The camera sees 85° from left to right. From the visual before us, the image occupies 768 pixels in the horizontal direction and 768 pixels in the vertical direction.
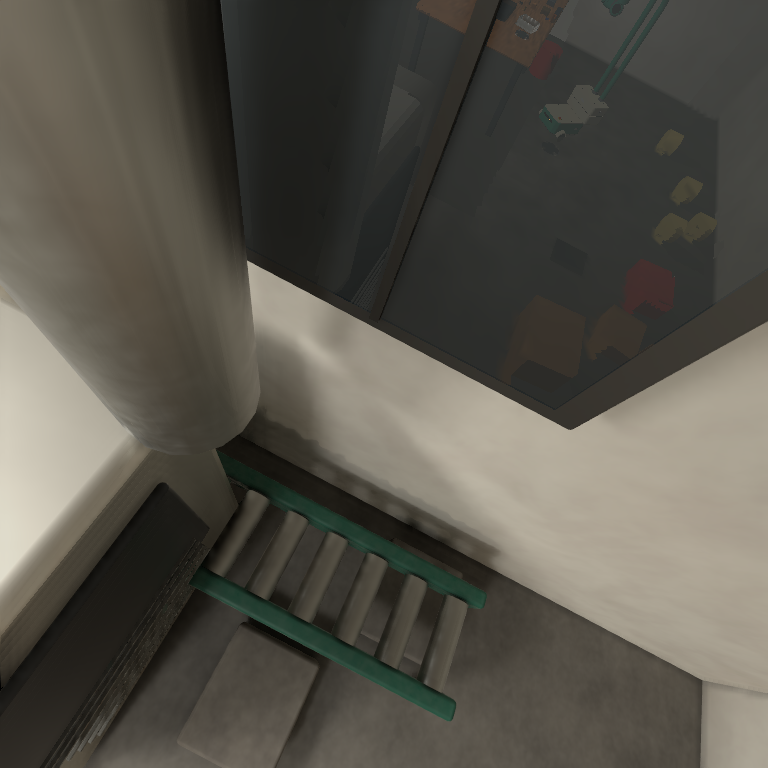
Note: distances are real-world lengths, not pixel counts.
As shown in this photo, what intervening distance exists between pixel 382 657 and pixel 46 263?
1891 millimetres

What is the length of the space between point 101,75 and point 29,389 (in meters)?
0.849

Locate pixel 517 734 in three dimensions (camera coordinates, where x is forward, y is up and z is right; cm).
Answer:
(225.4, -189.7, 72.3)

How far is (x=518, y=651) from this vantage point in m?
2.438

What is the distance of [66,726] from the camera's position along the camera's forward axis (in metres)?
1.176

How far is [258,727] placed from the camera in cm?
188.3

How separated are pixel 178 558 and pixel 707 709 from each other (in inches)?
124.49

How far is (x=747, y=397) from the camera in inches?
32.29

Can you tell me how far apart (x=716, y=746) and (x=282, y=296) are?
3381mm

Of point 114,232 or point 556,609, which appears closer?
point 114,232

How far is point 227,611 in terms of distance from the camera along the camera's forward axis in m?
2.200

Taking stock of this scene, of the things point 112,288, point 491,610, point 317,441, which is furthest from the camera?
point 491,610

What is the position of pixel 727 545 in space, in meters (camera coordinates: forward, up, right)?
(1.271, -0.493, 1.048)

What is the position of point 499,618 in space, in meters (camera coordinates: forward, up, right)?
(2.495, -1.405, 0.692)

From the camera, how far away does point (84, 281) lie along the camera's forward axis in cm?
39.7

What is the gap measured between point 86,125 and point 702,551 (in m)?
1.798

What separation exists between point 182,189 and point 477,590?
6.737 ft

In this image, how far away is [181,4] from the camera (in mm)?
282

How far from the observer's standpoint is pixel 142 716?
1.945 metres

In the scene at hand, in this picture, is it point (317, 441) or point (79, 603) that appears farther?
point (317, 441)

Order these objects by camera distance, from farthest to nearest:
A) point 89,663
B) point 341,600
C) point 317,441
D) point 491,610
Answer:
point 491,610
point 341,600
point 317,441
point 89,663

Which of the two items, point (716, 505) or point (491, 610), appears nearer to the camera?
point (716, 505)

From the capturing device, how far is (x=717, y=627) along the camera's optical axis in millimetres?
1821
